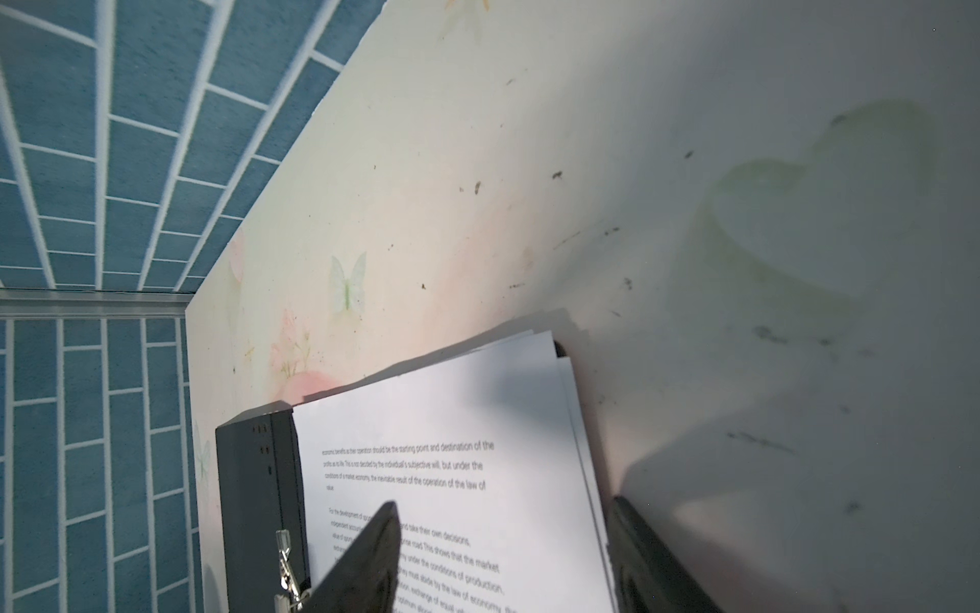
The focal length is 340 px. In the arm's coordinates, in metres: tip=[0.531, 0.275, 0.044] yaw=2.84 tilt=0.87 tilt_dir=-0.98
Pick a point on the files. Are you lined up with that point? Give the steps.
Files: pixel (478, 424)
Going straight down, the gripper lands at: (535, 490)
Error right in the image ~ -0.024 m
Error up in the image ~ 0.016 m
Image right, in the arm's axes = (cos(yaw), sin(yaw)) = (cos(2.84), sin(2.84)) = (-0.955, 0.297)
Image up, in the arm's axes = (-sin(yaw), cos(yaw)) = (-0.297, -0.955)
Move = error right * image right + error up * image up = -0.024 * (-0.955, 0.297) + 0.016 * (-0.297, -0.955) = (0.018, -0.022) m
Target = tip + move = (0.531, 0.275) + (0.018, -0.022) = (0.549, 0.253) m
Distance to move = sqrt(0.018**2 + (-0.022)**2) = 0.028 m
Lined up (within 0.02 m)? 0.028 >= 0.02, so no
